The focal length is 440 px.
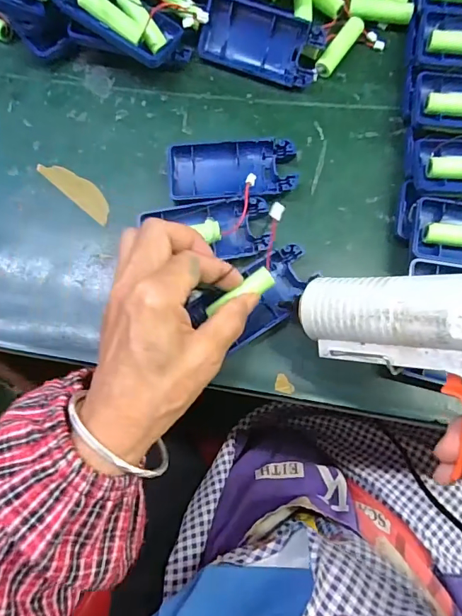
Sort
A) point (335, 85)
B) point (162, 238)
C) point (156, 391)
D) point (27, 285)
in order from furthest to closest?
point (335, 85), point (27, 285), point (162, 238), point (156, 391)

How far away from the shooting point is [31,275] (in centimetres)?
32.2

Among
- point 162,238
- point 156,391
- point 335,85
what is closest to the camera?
point 156,391

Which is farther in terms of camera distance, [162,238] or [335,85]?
[335,85]

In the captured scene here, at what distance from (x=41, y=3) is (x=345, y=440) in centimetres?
53.4

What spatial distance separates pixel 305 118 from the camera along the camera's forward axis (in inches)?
13.74

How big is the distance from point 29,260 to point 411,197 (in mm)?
283

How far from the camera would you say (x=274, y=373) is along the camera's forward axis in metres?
0.313

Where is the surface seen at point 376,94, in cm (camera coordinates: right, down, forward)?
(11.6, -16.9, 35.3)

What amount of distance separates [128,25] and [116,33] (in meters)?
0.010

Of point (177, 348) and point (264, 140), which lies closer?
point (177, 348)

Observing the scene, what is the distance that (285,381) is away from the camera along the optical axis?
309mm

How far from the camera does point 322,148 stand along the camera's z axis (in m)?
0.343

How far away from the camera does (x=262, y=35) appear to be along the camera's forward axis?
0.347m

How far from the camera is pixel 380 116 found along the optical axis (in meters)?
0.350

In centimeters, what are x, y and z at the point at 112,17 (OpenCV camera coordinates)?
(-8.5, -20.8, 31.4)

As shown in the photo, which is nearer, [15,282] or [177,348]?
[177,348]

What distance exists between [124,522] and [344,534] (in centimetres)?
27.0

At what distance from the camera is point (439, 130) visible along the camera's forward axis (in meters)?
0.323

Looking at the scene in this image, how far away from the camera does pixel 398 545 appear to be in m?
0.448

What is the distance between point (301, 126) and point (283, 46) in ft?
0.211

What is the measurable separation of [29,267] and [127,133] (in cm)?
12.8

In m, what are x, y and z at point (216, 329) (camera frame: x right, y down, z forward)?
(-0.008, 0.012, 0.250)
